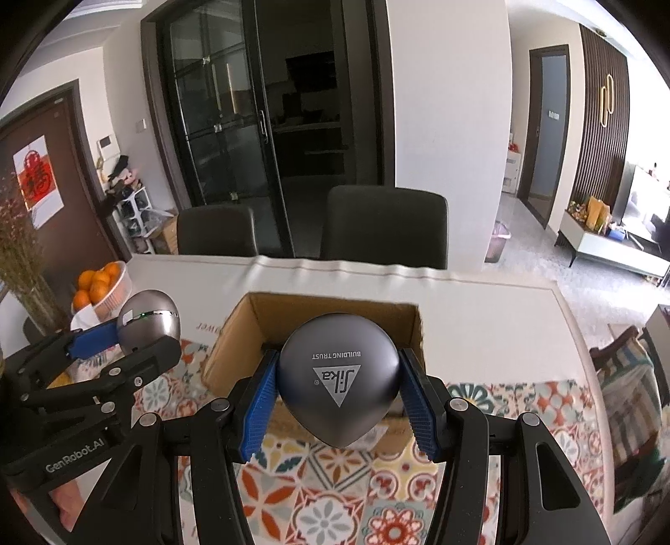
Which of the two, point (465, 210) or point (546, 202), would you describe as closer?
point (465, 210)

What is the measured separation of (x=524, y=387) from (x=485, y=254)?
1.306 metres

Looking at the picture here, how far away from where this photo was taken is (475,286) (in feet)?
1.758

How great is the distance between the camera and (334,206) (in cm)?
76.1

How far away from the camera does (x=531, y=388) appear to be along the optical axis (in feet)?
1.091

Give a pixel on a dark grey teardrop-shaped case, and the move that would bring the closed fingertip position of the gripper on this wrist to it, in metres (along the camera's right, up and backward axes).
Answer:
[339,384], offset (-0.001, -0.001, 0.033)

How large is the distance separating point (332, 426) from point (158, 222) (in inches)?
83.57

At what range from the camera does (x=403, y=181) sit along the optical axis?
4.118 feet

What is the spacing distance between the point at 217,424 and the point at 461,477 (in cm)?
6.7

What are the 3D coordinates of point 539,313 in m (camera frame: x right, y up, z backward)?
(0.452, -0.056, -0.449)

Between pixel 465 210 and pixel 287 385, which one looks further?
pixel 465 210

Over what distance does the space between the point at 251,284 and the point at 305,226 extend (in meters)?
1.785

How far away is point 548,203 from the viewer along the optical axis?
242.3 cm

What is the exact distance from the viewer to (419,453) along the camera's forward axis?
298 mm

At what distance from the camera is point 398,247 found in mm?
740

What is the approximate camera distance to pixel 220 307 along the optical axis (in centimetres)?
55.4

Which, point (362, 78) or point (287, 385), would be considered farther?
point (362, 78)

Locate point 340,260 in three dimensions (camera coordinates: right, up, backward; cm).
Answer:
(0.6, 8.9, -80.6)
